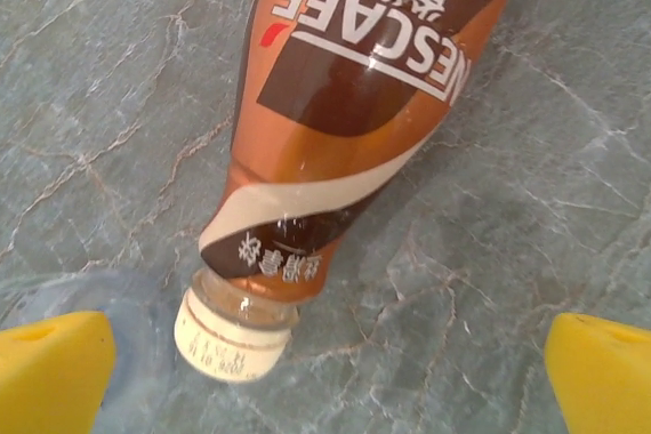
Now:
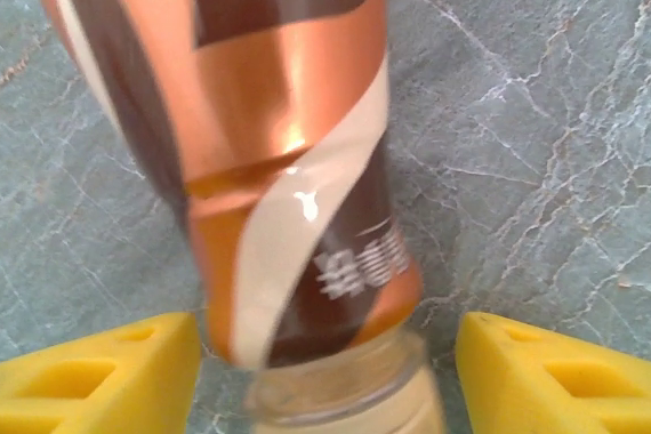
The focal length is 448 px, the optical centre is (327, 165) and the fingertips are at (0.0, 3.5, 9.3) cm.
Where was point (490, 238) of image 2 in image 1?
[596, 258]
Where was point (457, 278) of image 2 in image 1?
[567, 289]
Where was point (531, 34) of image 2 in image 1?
[628, 95]
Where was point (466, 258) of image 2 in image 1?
[575, 274]
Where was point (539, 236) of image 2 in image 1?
[639, 259]
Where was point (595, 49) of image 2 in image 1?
out of view
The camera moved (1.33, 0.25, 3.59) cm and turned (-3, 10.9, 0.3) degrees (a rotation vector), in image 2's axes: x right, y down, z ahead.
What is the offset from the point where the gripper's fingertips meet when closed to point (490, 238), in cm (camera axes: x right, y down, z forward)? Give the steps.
In image 1: (596, 258)
Lens distortion: small
Without the rotation = (596, 258) rotated by (3, -10.9, -0.3) degrees = (489, 226)
Shift in y = 226 − 238 = -12 px
Pixels from centre = 226 − 165 = 61 px
Depth = (focal length × move down − pixels from centre × move ahead) ÷ shift = (448 × 0.25 − 61 × 3.59) ÷ (-12) = (112 − 218.99) ÷ (-12) = -106.99 ÷ (-12) = 8.9 cm
Right of the camera = (x − centre x) × depth ÷ focal length = (490 − 327) × 8.9 ÷ 448 = 3.2 cm
Down from the camera = (y − centre y) × depth ÷ focal length = (238 − 165) × 8.9 ÷ 448 = 1.5 cm
Offset = (right, down, depth) − fingertips = (3.2, 1.5, 8.9) − (0.0, 3.5, 9.3) = (3.2, -2.0, -0.4) cm
Between the fingers? no
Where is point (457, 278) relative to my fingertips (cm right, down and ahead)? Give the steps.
In image 1: (567, 289)
Lens distortion: small
Without the rotation = (567, 289) rotated by (3, -10.9, -0.3) degrees = (465, 255)
Shift in y = 255 − 278 = -23 px
Pixels from centre = 255 − 165 = 90 px
Depth = (focal length × move down − pixels from centre × move ahead) ÷ shift = (448 × 0.25 − 90 × 3.59) ÷ (-23) = (112 − 323.1) ÷ (-23) = -211.1 ÷ (-23) = 9.2 cm
Right of the camera = (x − centre x) × depth ÷ focal length = (457 − 327) × 9.2 ÷ 448 = 2.7 cm
Down from the camera = (y − centre y) × depth ÷ focal length = (278 − 165) × 9.2 ÷ 448 = 2.3 cm
Offset = (right, down, depth) − fingertips = (2.7, 2.3, 9.2) − (0.0, 3.5, 9.3) = (2.7, -1.2, -0.1) cm
Between the fingers? maybe
